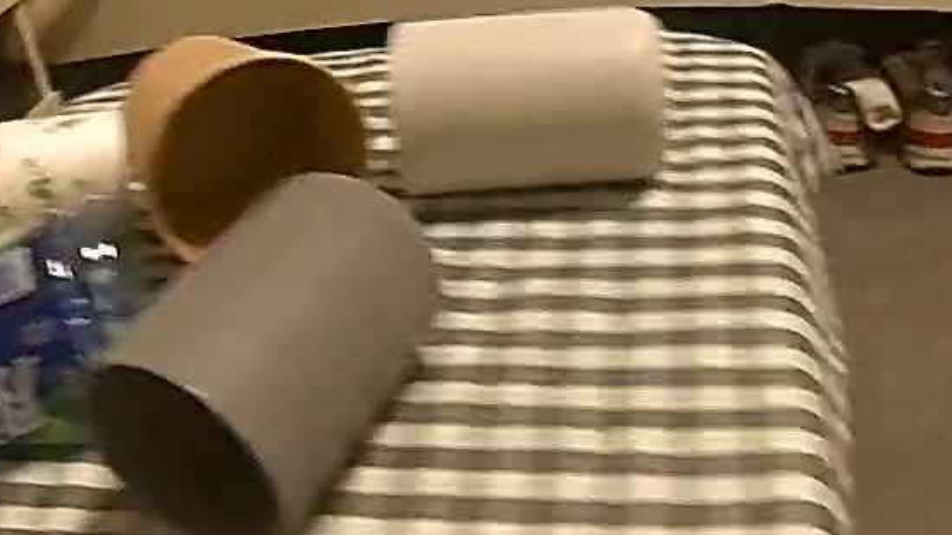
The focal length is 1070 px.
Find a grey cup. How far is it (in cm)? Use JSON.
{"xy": [231, 401], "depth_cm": 25.0}
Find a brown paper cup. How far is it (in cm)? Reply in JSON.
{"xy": [221, 114], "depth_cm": 39.9}
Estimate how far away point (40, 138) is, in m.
0.38
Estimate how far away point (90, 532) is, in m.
0.30
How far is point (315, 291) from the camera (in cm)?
28.0
